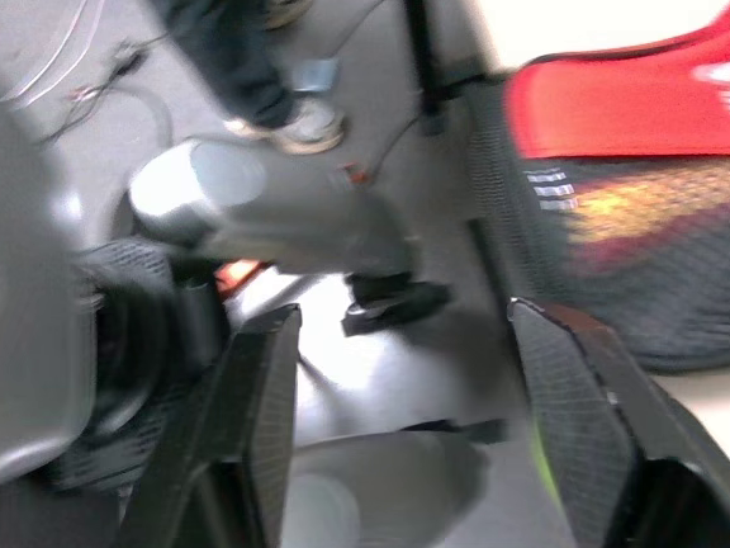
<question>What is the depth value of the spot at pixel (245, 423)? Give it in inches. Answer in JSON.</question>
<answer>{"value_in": 2.6}</answer>
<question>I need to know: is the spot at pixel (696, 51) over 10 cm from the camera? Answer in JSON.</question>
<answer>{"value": true}</answer>
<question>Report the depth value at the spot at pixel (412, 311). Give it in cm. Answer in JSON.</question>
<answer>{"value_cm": 85.6}</answer>
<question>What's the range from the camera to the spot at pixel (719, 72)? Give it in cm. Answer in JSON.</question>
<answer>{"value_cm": 20.0}</answer>
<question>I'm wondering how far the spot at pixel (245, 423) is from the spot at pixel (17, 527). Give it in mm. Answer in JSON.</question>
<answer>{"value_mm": 146}</answer>
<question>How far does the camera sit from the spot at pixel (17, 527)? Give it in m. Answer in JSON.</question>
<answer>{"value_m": 0.157}</answer>
